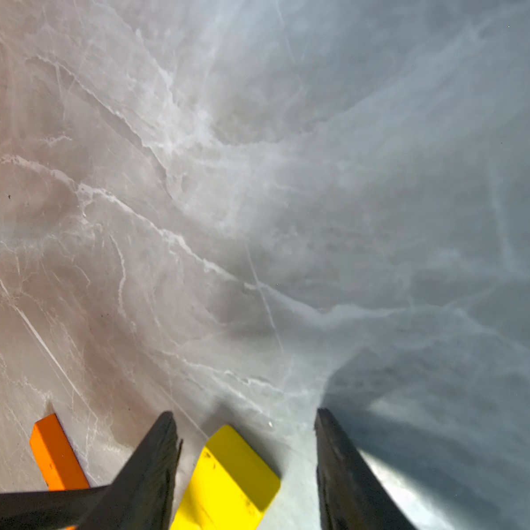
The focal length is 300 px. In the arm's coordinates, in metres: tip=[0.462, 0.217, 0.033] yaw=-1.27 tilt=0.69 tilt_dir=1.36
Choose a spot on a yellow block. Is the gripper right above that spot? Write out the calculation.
Yellow block: pixel (233, 486)
Going straight down, the gripper lands at: (276, 400)
Error right in the image ≈ -0.007 m
Error up in the image ≈ -0.027 m
Image right, in the arm's axes = (cos(yaw), sin(yaw)) = (cos(-1.27), sin(-1.27)) = (0.296, -0.955)
Image up, in the arm's axes = (-sin(yaw), cos(yaw)) = (0.955, 0.296)
Move = error right × image right + error up × image up = -0.007 × (0.296, -0.955) + (-0.027) × (0.955, 0.296) = (-0.028, -0.001) m
New position = tip + move = (0.462, 0.217) + (-0.028, -0.001) = (0.434, 0.216) m
Distance to move = √((-0.028)² + (-0.001)²) = 0.028 m
Lined up (within 0.02 m)? 0.028 ≥ 0.02, so no
